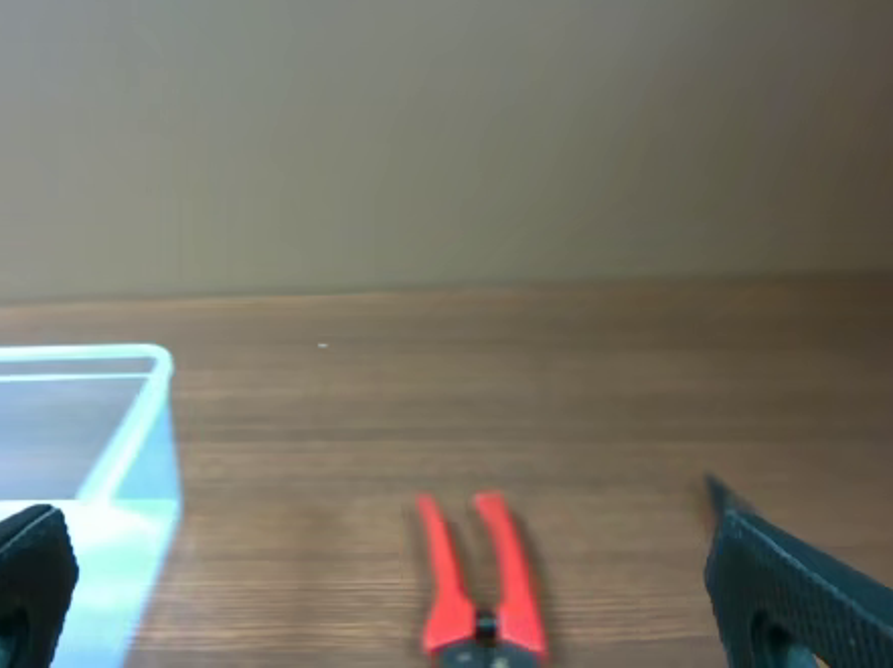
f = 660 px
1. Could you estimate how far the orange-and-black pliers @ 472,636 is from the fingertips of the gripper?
0.21 meters.
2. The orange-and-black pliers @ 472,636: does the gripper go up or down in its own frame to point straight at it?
Down.
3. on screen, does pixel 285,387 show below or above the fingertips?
Above.
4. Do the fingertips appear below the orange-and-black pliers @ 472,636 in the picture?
No.
